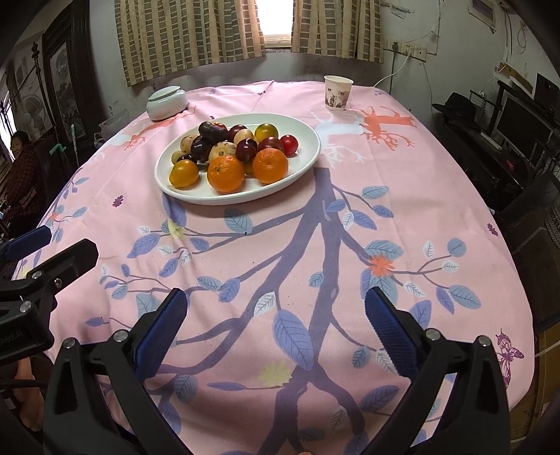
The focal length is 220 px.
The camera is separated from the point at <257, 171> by 0.257m.
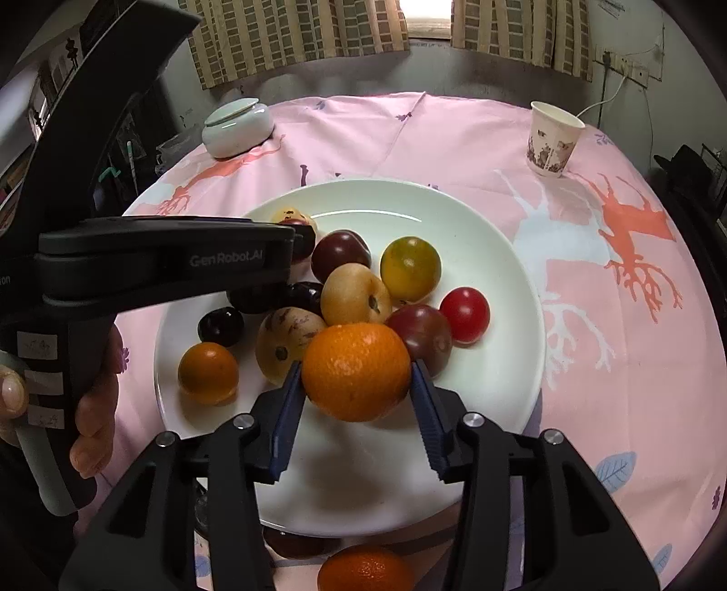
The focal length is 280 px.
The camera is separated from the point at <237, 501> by 0.044m.
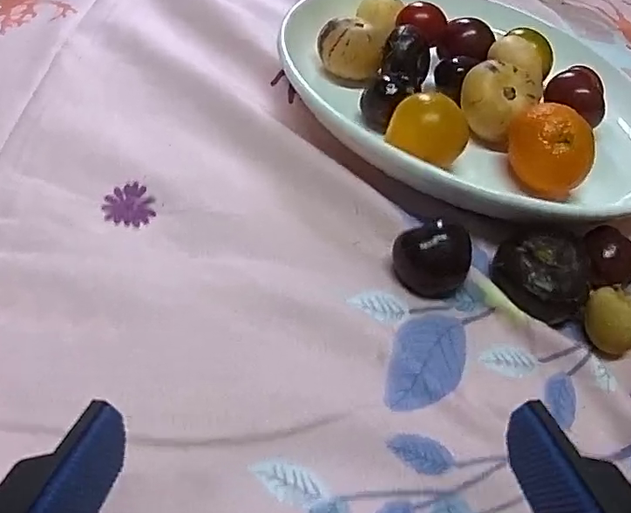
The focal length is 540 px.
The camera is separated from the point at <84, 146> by 0.253m.
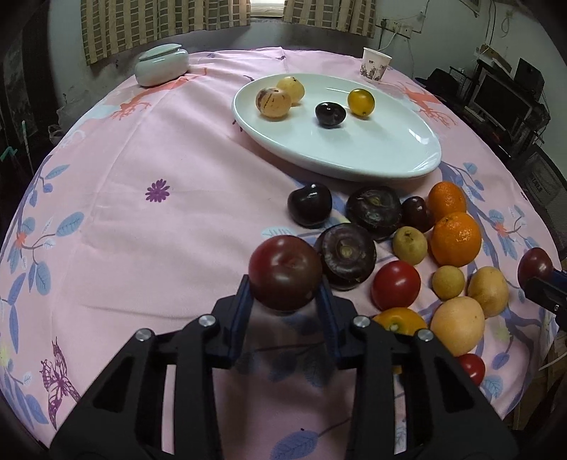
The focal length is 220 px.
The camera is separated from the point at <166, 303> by 0.117m.
